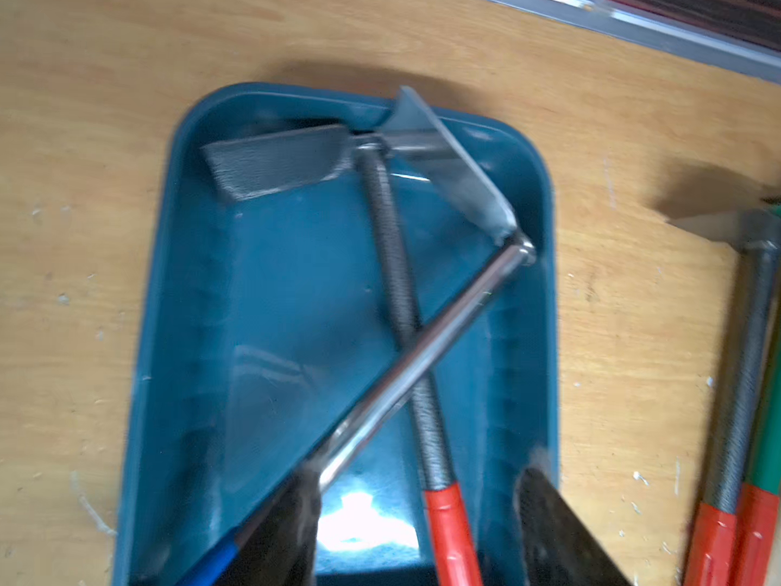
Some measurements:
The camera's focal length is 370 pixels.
### In this wrist-cam shot, is the speckled grey shaft at (737, 383) right of the fingers?
yes

### In the direction the gripper is pointing, how far off is the speckled grey shaft at (737, 383)? [millimetres] No need to be exact. Leave out the unit.
189

